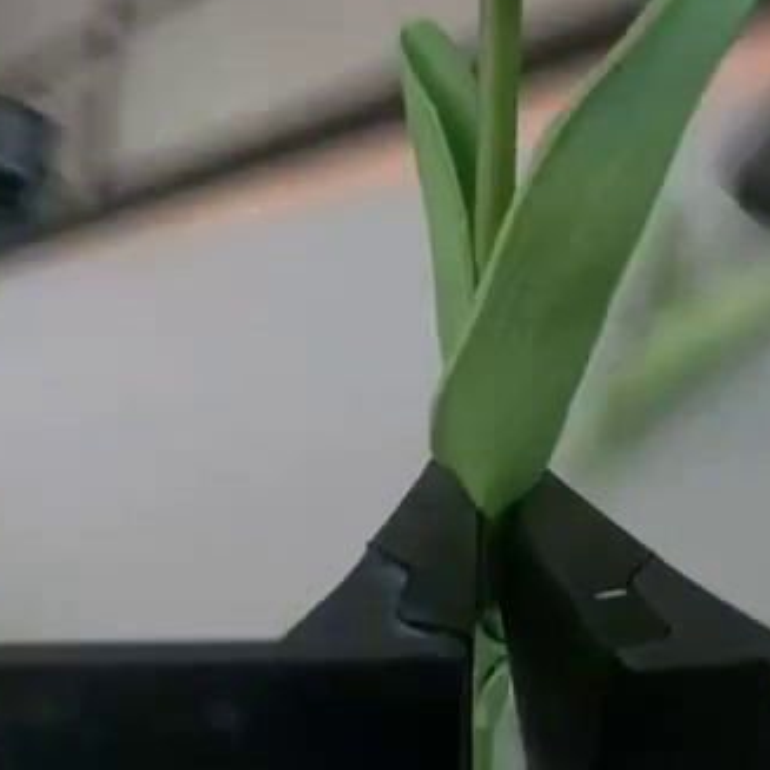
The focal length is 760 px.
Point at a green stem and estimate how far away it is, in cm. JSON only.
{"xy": [495, 121], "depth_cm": 8.5}
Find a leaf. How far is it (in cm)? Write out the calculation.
Pixel: (585, 203)
Edge pixels: (531, 173), (643, 223)
Size in pixels = √((643 - 531)² + (223 - 173)²) = 123 px
Real size ≈ 1.3 cm
Depth = focal length · real size / size in pixels = 760 · 1.3 / 123 = 8.0 cm
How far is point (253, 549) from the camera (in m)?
0.358
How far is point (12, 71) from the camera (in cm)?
245.4
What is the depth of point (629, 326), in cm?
26.8
